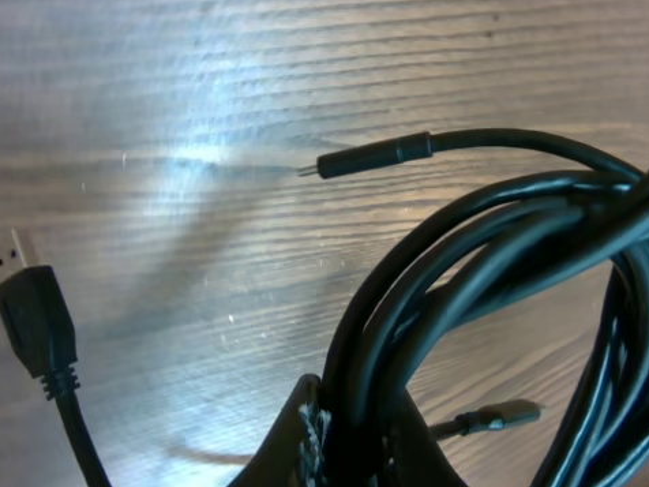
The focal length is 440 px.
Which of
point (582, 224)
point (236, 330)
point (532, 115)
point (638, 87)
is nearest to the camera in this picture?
point (582, 224)

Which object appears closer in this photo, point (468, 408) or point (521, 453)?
point (468, 408)

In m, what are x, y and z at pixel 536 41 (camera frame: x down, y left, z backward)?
(-0.129, -0.136, -0.271)

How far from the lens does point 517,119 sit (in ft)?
0.902

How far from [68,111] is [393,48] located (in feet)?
0.511

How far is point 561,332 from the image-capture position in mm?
326

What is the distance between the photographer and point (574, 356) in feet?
1.109

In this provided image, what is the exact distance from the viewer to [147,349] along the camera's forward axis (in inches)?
8.31

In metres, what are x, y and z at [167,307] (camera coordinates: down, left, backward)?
(0.030, 0.072, -0.211)

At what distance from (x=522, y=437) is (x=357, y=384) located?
0.309 metres

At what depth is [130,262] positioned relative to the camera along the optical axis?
0.202 meters

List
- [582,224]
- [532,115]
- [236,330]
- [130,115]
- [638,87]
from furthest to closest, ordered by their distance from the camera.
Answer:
[638,87] > [532,115] > [236,330] > [130,115] > [582,224]

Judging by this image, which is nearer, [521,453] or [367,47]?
[367,47]

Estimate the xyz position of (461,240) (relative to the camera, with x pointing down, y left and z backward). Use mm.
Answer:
(-1, -28, -89)

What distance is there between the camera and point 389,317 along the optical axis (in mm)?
86

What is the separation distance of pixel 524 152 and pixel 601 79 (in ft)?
0.295

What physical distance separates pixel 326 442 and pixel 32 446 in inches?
7.05

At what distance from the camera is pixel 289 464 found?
0.195 feet

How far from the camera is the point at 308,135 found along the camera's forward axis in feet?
0.733

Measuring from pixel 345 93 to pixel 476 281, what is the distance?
167 millimetres

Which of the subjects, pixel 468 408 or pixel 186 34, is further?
pixel 468 408

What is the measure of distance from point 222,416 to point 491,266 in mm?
187

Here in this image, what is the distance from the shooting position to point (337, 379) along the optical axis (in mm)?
88
